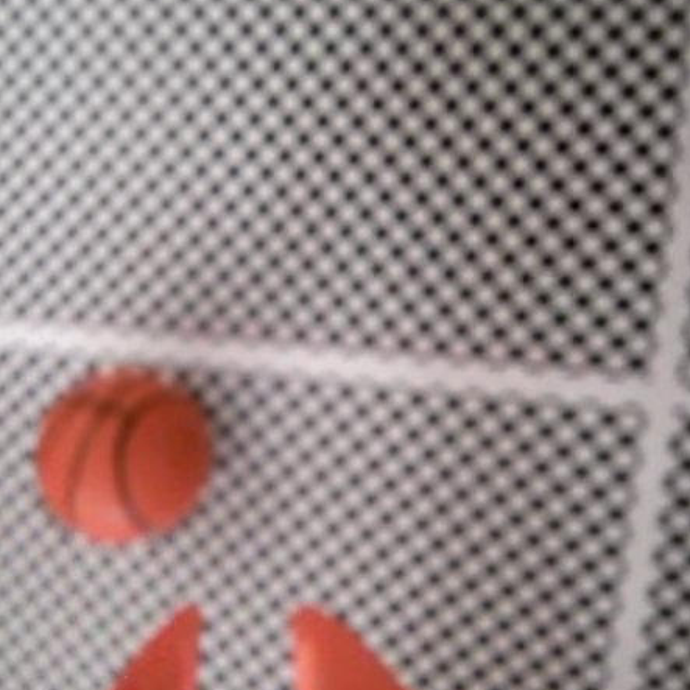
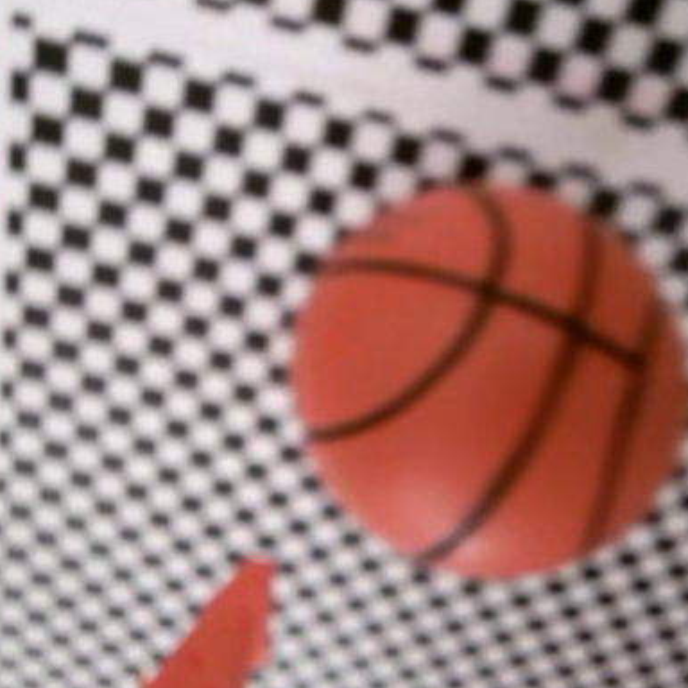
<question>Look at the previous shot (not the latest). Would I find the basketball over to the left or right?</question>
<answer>left</answer>
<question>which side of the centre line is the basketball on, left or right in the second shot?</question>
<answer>right</answer>
